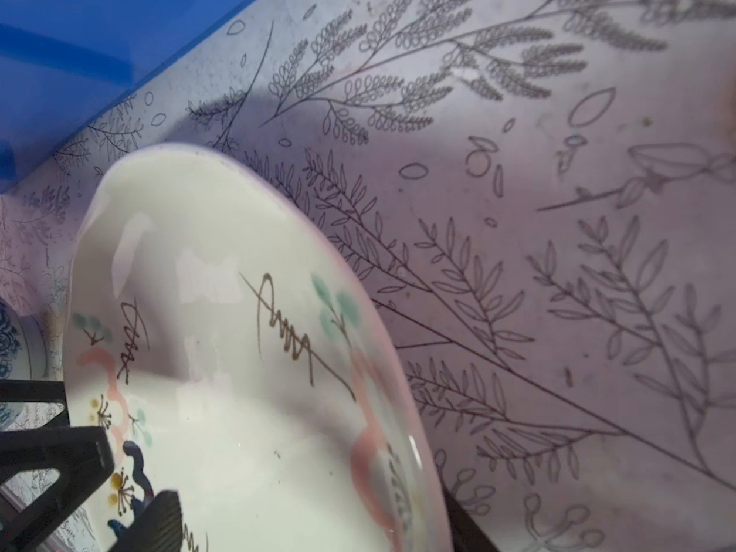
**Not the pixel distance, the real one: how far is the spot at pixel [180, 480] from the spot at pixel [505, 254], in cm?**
I'd say 15.1 centimeters.

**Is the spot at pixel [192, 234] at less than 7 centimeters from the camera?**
nope

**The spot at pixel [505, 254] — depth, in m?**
Depth: 0.104 meters.

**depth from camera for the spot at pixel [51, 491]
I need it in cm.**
About 10.3 centimeters.

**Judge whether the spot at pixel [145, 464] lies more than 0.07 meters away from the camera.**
yep

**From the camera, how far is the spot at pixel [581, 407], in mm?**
Approximately 100 millimeters.

